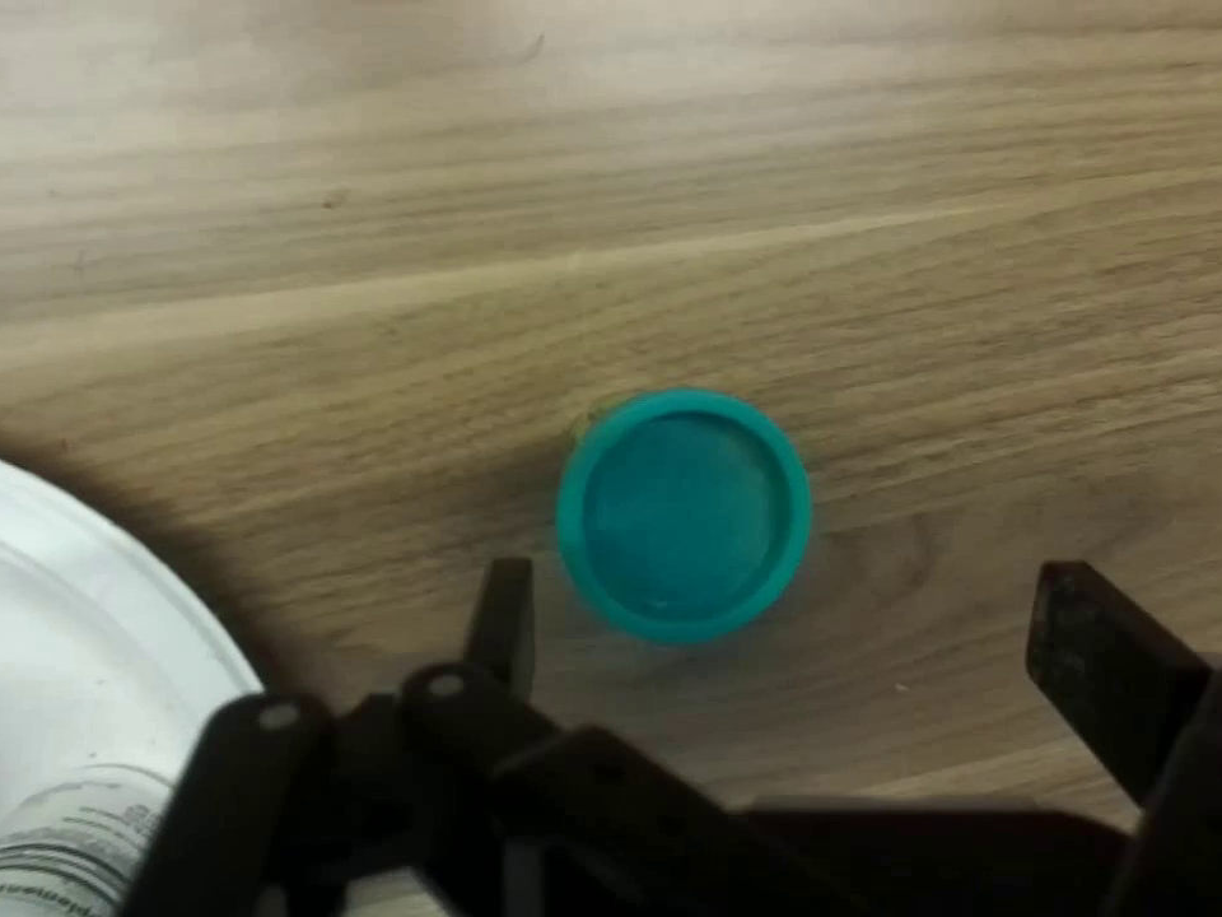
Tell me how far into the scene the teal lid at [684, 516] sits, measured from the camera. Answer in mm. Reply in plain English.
The camera is separated from the teal lid at [684, 516] by 187mm.

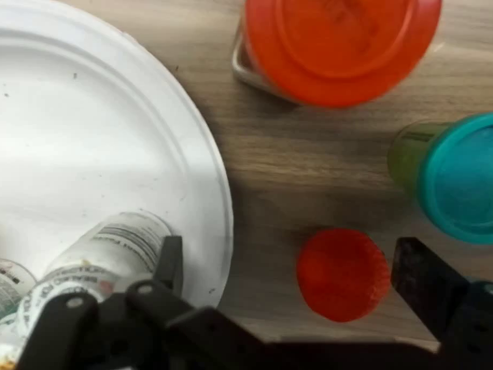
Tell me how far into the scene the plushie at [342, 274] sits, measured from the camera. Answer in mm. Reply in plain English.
The camera is separated from the plushie at [342, 274] by 179mm.

